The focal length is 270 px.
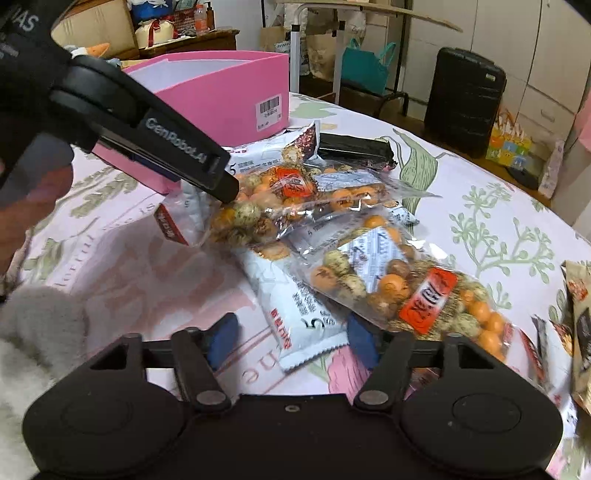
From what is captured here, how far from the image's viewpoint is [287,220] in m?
0.180

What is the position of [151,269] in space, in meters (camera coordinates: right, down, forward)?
(-0.112, 0.011, 0.201)

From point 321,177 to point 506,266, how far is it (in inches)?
7.34

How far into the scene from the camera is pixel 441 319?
0.448 feet

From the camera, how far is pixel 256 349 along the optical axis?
0.159 m

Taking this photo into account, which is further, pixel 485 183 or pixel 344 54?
pixel 344 54

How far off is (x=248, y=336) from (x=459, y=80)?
4.743 feet

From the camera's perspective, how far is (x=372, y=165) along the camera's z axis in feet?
0.815

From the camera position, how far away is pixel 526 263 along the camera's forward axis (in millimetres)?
193

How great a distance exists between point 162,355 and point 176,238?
0.116m

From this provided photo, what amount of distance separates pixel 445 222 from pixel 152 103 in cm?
24.6

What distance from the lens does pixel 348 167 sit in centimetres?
23.0

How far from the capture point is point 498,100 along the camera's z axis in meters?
0.876

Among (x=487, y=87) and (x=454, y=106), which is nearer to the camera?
(x=487, y=87)

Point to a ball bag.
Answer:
[413, 295]

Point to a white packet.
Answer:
(299, 314)

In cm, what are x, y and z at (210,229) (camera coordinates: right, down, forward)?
(-5.5, -1.8, 18.1)

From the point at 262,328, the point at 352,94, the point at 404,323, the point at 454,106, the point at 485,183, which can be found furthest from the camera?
the point at 352,94

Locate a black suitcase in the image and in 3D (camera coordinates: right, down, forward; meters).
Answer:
(465, 100), at (0.851, -0.764, 0.990)

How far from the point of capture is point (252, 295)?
0.184 metres
